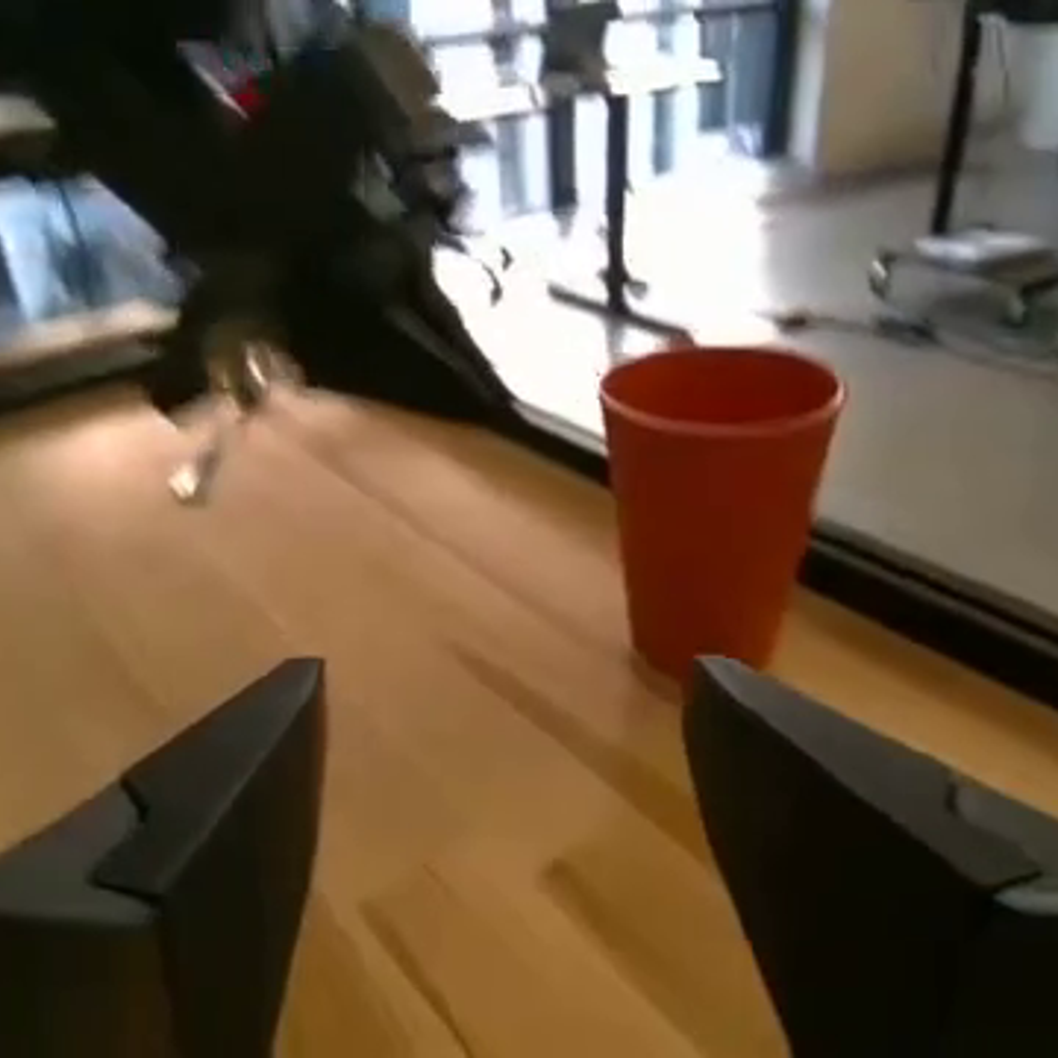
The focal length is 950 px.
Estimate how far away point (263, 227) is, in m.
0.334
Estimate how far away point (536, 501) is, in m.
0.477
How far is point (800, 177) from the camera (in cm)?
489.3
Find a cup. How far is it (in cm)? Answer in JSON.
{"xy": [718, 504], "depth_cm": 30.2}
